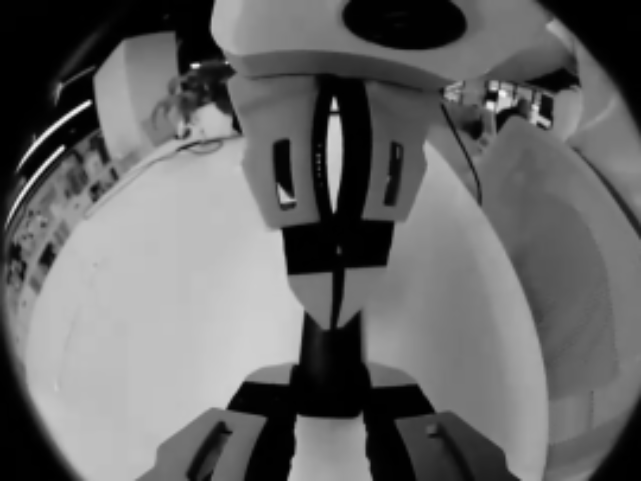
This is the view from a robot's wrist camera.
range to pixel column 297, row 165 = 7 cm
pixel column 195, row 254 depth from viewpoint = 20 cm
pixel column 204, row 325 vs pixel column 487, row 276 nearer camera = Pixel column 204, row 325
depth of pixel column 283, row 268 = 18 cm
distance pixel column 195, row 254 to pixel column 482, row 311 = 28 cm
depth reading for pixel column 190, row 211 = 25 cm
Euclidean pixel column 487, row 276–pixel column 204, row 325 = 26 cm
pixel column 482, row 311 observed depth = 14 cm
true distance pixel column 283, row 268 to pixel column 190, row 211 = 19 cm
